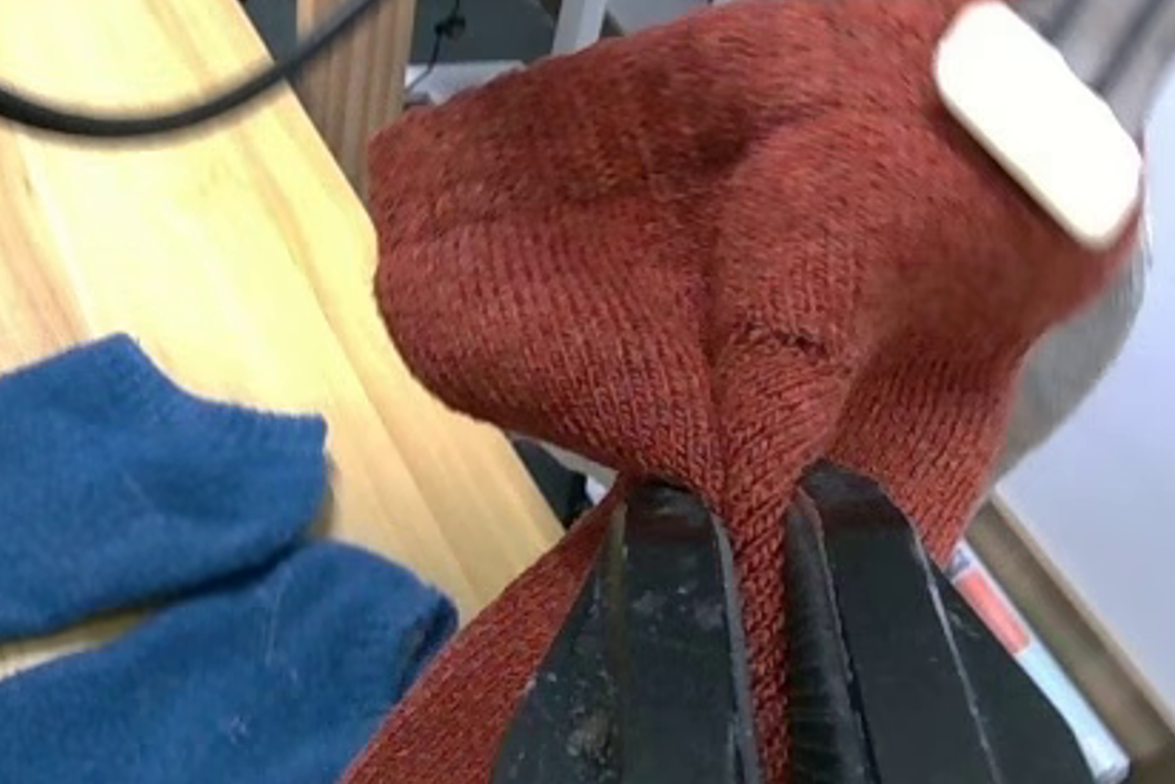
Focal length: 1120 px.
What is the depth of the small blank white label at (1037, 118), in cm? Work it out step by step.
True size ~ 2.6 cm
Opposite edges: (949, 25), (1130, 215)
Size in pixels = sqrt((1130 - 949)**2 + (215 - 25)**2) = 262 px
Depth = focal length * true size / size in pixels = 1120 * 2.6 / 262 = 11.1 cm
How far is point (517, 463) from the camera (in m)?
0.331
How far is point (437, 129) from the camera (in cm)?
10.6
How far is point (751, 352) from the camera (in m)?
0.093
